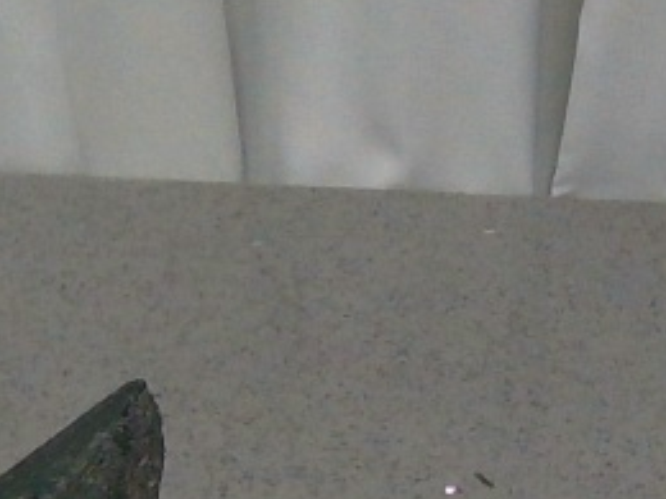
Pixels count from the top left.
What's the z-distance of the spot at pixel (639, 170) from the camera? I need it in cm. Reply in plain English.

The range from the camera to the spot at pixel (639, 170) is 63.3 centimetres.

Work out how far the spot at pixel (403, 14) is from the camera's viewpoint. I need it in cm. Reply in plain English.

The z-distance from the camera to the spot at pixel (403, 14) is 59.9 centimetres.

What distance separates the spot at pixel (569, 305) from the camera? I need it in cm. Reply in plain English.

Measured from the camera, the spot at pixel (569, 305) is 55.9 centimetres away.

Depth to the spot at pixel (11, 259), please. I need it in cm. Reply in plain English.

The camera sees the spot at pixel (11, 259) at a depth of 61.1 centimetres.

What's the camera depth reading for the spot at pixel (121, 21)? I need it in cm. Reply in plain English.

The depth at the spot at pixel (121, 21) is 62.1 centimetres.

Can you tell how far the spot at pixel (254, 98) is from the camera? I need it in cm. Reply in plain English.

Relative to the camera, the spot at pixel (254, 98) sits at a depth of 64.9 centimetres.

